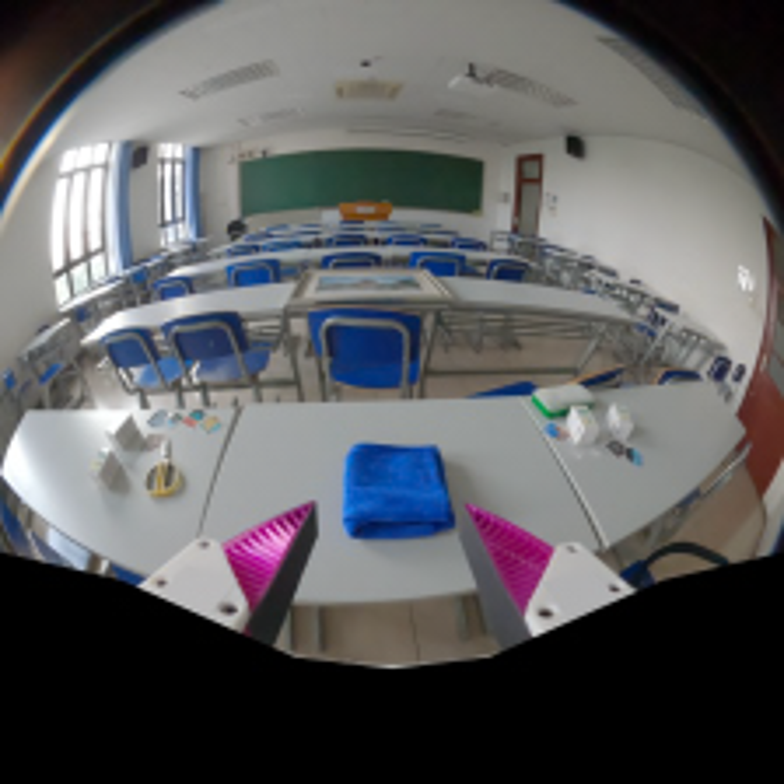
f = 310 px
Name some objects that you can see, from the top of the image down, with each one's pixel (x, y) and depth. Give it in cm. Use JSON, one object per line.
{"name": "brown door", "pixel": [530, 169], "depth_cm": 490.7}
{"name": "green chalkboard", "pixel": [313, 180], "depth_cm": 534.2}
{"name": "blue curtain", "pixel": [194, 229], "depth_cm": 491.9}
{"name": "blue chair", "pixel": [351, 260], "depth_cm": 179.5}
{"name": "blue chair", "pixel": [442, 264], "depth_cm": 194.2}
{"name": "blue chair", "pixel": [264, 271], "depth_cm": 185.1}
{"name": "blue chair", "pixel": [180, 285], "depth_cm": 163.7}
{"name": "framed picture", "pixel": [320, 285], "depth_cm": 128.0}
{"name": "blue chair", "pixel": [369, 348], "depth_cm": 106.7}
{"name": "blue chair", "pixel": [222, 348], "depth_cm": 109.0}
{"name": "white box", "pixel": [579, 418], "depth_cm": 53.5}
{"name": "white box", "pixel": [617, 421], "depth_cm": 53.9}
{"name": "blue folded towel", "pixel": [386, 491], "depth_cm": 39.7}

